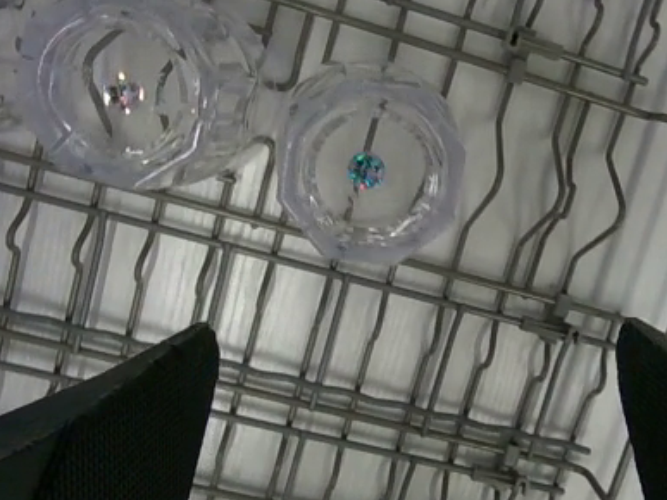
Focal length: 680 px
Of the two, the spot at (535,116) and the spot at (333,238), which one is farther back?
A: the spot at (535,116)
B: the spot at (333,238)
Answer: A
Taking 500 mm as the threshold, is the spot at (471,307) beyond it from the camera?
A: No
B: Yes
Answer: A
Please tell me the depth of the spot at (304,52) as seen from the camera.
A: 579 mm
B: 316 mm
Answer: B
The spot at (152,464) — depth?
A: 206 mm
B: 116 mm
Answer: B
Less than 520 mm from the camera: is that where the spot at (321,209) is?
A: No
B: Yes
Answer: B
What's the spatial distance between the spot at (204,12) and the spot at (535,116)?
A: 159 mm
B: 344 mm
Answer: A
